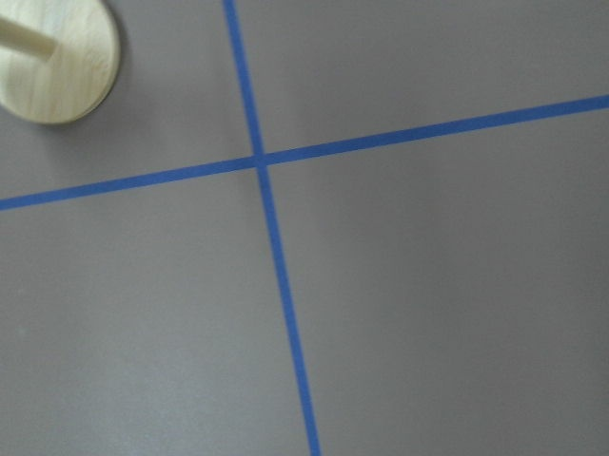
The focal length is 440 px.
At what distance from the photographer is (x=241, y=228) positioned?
39.7 centimetres

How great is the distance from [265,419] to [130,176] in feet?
0.863

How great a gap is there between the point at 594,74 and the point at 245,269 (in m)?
0.328

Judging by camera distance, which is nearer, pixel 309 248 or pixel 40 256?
pixel 309 248

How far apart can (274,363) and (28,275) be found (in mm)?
255

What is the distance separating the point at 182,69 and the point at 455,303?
1.022 feet

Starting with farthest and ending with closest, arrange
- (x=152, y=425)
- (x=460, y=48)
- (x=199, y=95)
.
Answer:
(x=152, y=425)
(x=199, y=95)
(x=460, y=48)

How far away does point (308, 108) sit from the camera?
14.68 inches

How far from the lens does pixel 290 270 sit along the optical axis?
1.308 ft

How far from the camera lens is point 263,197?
1.279ft

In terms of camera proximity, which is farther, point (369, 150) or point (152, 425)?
point (152, 425)

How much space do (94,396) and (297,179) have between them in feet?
0.990

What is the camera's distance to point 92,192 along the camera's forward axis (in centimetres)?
40.7

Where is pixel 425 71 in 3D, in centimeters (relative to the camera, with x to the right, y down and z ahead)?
(9.8, -12.8, 35.8)

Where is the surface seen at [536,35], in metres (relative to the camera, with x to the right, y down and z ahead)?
(0.181, -0.152, 0.344)

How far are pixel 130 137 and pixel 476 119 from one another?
0.297m

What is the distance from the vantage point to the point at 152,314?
422 mm

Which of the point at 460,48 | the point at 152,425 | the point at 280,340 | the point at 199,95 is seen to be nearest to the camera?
the point at 460,48

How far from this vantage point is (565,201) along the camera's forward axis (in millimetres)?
362

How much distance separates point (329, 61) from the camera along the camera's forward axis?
14.35 inches

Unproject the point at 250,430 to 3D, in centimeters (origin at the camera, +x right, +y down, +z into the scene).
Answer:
(-5.3, 19.7, 43.2)

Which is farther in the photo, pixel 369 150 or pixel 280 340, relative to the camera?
pixel 280 340

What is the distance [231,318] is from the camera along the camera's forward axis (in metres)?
0.413
